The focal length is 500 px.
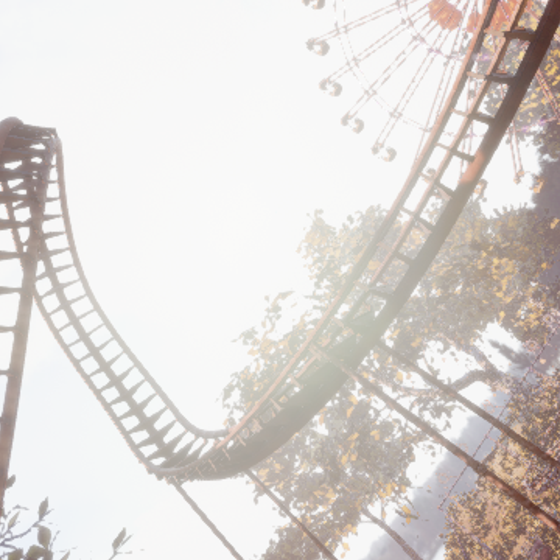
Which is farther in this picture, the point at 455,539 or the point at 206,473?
the point at 455,539

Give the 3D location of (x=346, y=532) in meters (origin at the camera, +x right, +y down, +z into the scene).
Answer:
(7.80, 30.77, 66.27)

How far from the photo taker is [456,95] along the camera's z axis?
33.2ft

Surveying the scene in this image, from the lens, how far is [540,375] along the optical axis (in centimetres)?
4035

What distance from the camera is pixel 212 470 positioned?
51.3 ft

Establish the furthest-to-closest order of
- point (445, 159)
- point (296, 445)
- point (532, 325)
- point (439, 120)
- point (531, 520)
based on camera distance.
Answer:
point (532, 325) > point (296, 445) > point (531, 520) > point (445, 159) > point (439, 120)

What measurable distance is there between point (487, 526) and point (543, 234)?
5077 centimetres

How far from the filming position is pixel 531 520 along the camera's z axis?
41.4 metres

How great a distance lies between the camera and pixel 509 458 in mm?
46757

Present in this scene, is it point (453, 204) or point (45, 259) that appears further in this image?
point (45, 259)

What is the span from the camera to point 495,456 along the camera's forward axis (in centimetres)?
4810

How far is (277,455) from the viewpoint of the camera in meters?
71.3

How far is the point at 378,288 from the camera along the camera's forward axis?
11.6 m

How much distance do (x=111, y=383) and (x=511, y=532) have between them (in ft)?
123

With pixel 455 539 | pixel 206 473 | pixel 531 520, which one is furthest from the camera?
pixel 455 539

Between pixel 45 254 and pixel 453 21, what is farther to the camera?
pixel 453 21

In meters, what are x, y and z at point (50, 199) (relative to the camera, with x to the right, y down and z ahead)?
(-9.63, -3.40, 19.84)

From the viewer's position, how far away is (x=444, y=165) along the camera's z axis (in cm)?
1246

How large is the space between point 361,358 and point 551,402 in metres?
41.6

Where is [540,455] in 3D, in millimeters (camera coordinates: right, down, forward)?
(5366, 3551, 11330)

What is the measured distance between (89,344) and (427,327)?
3732 cm

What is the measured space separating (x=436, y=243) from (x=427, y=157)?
77.1 inches

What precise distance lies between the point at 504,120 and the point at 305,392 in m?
7.97
